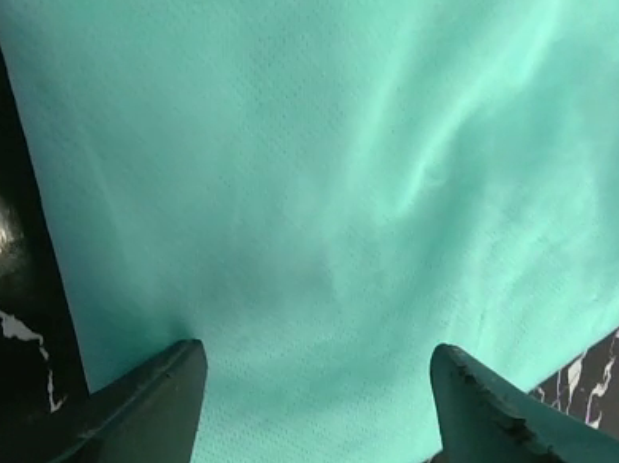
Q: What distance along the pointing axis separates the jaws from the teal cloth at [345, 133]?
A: Looks like 2 in.
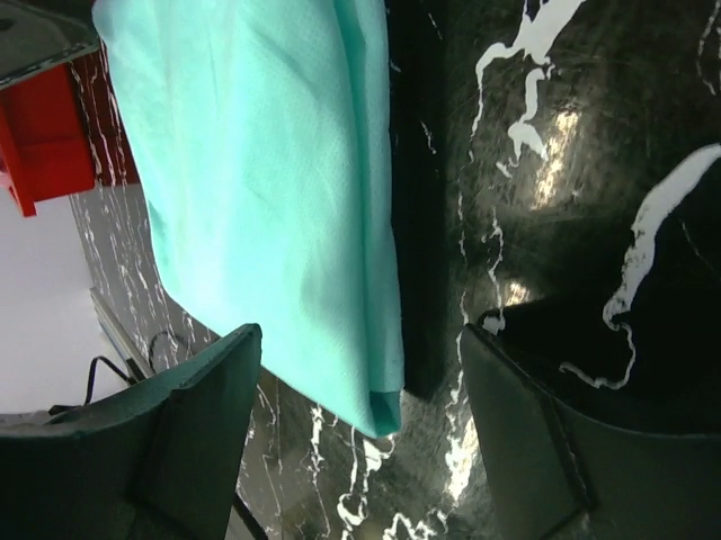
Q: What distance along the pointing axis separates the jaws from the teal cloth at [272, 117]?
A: Looks like 2 in.
